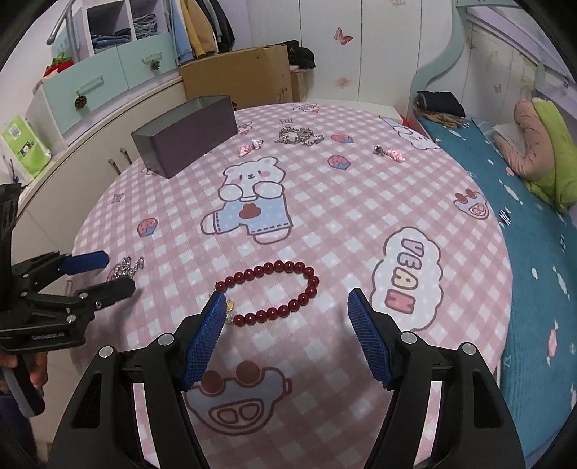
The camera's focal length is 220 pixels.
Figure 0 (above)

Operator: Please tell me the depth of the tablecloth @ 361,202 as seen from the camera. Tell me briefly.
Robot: The camera sees the tablecloth @ 361,202 at a depth of 20cm.
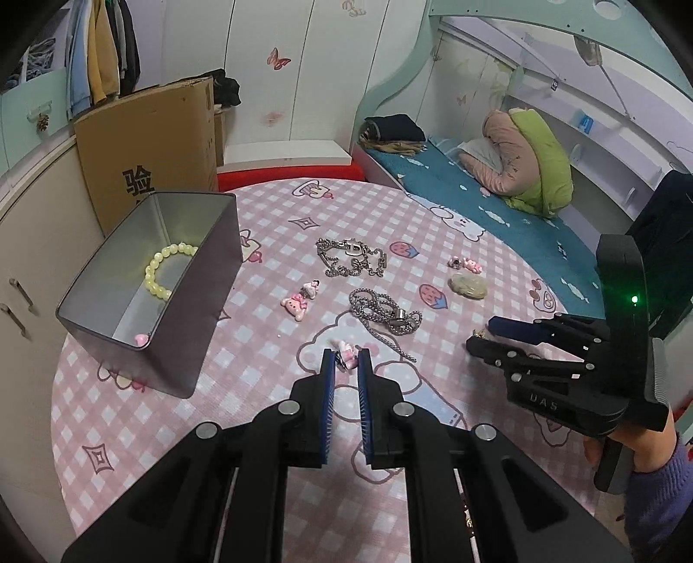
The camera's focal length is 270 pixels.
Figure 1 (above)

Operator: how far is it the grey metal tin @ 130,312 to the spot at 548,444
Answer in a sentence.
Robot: The distance separating the grey metal tin @ 130,312 and the spot at 548,444 is roughly 38cm.
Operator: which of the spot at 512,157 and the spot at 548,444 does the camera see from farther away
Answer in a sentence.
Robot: Of the spot at 512,157 and the spot at 548,444, the camera is farther from the spot at 512,157.
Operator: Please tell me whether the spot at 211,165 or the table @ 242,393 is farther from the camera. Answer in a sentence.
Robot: Between the spot at 211,165 and the table @ 242,393, the greater distance from the camera belongs to the spot at 211,165.
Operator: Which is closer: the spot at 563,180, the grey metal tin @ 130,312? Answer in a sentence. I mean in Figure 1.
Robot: The spot at 563,180 and the grey metal tin @ 130,312 differ in depth, and the closer of them is the grey metal tin @ 130,312.
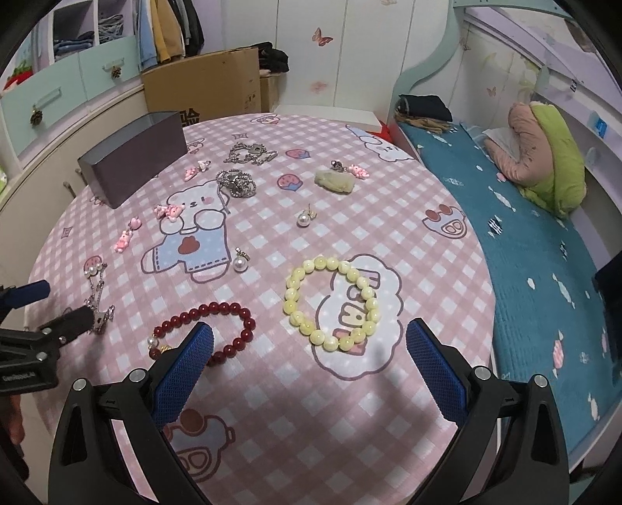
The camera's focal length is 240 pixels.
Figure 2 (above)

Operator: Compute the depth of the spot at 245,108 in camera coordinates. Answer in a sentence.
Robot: Seen from the camera, the spot at 245,108 lies at a depth of 83cm.
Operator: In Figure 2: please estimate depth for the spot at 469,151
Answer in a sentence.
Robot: In camera coordinates, the spot at 469,151 has a depth of 104cm.
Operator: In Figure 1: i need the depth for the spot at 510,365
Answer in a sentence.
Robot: Along the camera's viewing axis, the spot at 510,365 is 16cm out.
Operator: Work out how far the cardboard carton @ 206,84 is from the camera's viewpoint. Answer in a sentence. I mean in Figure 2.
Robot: The estimated depth of the cardboard carton @ 206,84 from the camera is 68cm.
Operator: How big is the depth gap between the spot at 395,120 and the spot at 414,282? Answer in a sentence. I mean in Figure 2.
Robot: Relative to the spot at 414,282, the spot at 395,120 is further back by 107cm.
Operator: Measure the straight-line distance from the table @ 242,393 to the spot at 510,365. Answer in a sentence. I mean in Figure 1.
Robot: Taking depth into account, the table @ 242,393 and the spot at 510,365 are 18cm apart.
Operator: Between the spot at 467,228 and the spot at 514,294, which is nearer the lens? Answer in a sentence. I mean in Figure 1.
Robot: Of the spot at 514,294 and the spot at 467,228, nearest the camera position is the spot at 514,294.
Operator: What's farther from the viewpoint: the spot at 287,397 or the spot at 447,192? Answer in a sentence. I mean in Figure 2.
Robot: From the camera's viewpoint, the farther of the spot at 287,397 and the spot at 447,192 is the spot at 447,192.
